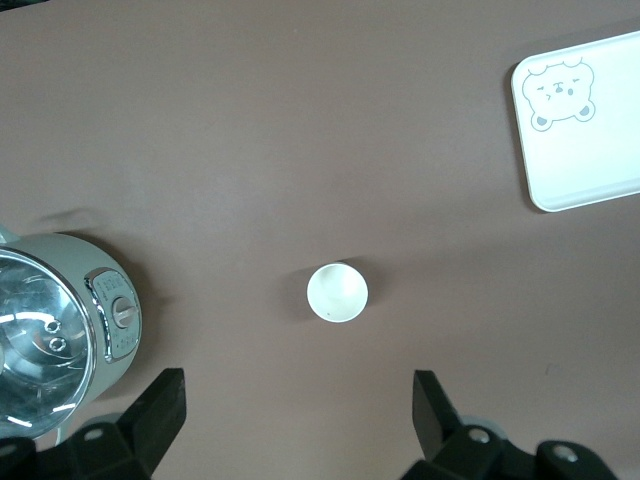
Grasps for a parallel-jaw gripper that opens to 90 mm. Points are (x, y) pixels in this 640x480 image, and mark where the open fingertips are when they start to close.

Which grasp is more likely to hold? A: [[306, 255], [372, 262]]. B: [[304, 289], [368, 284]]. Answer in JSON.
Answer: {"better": "B", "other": "slips"}

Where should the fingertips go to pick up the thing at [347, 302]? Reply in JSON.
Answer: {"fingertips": [[303, 292], [369, 283]]}

